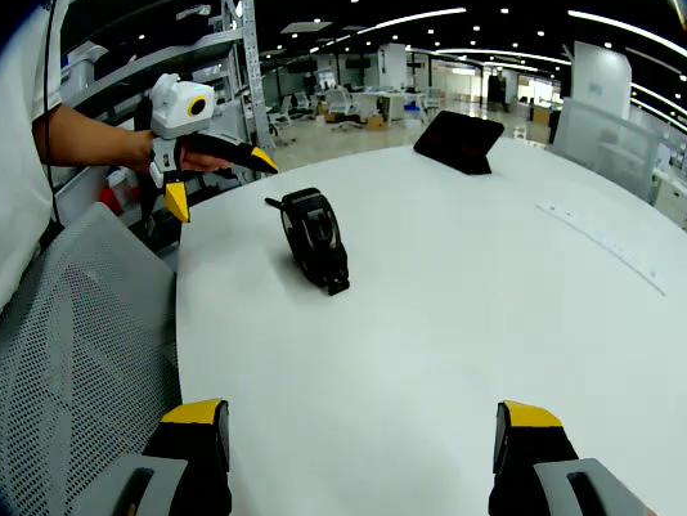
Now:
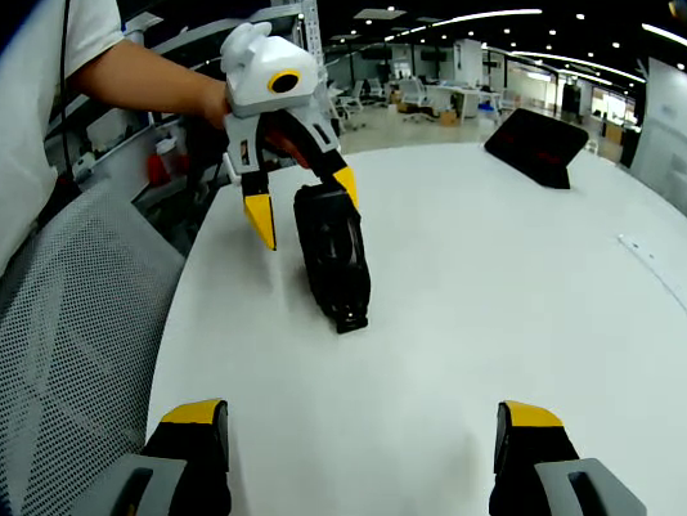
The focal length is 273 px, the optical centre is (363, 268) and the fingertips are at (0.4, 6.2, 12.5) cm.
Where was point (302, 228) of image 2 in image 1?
[290, 223]
